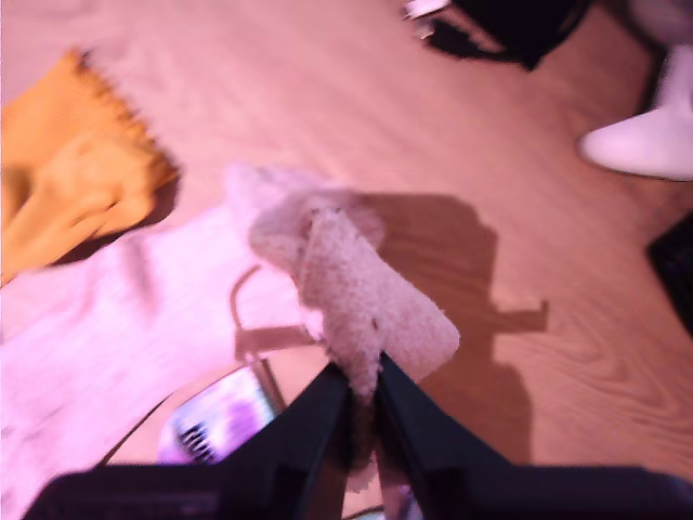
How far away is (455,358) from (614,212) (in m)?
0.171

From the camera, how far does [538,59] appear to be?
0.363m

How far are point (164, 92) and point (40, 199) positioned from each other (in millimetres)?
95

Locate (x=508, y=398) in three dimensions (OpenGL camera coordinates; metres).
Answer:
(0.108, -0.095, -0.345)

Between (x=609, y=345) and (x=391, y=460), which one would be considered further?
(x=609, y=345)

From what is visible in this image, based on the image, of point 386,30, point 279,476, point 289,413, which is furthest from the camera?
point 386,30

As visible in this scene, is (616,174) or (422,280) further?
(616,174)

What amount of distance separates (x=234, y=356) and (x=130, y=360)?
0.186 feet

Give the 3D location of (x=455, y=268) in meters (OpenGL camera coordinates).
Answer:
(0.070, -0.004, -0.340)

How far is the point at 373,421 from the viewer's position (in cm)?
11.2

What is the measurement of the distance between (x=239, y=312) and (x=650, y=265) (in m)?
0.314

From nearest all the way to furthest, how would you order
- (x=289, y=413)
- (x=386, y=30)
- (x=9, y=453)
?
(x=289, y=413), (x=9, y=453), (x=386, y=30)

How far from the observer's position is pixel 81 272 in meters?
0.279

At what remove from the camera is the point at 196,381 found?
0.908ft

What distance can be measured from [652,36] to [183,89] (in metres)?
0.356

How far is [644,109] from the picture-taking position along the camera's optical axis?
0.389 meters

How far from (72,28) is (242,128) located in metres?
0.109

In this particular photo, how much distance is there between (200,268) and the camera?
28.7cm

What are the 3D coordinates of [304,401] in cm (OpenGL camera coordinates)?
(-1.0, -2.8, -10.0)

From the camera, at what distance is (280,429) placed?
0.290ft

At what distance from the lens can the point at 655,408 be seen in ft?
1.239

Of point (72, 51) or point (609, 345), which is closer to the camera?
point (72, 51)

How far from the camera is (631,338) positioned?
37.5 centimetres
